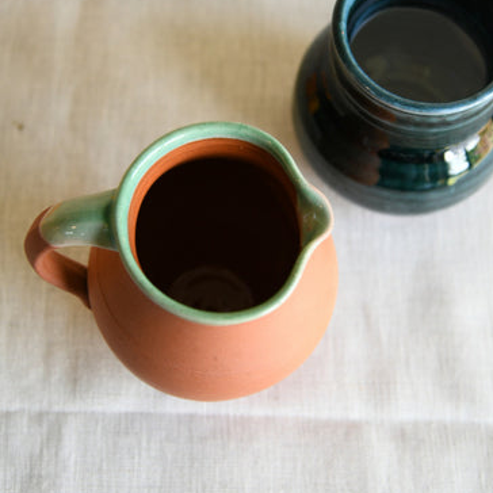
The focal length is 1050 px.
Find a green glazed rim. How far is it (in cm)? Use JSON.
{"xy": [209, 130], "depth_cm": 37.6}
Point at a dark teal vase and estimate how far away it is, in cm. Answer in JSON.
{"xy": [408, 125], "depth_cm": 40.3}
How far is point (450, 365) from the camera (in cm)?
45.2
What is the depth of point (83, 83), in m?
0.49
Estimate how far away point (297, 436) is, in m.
0.44
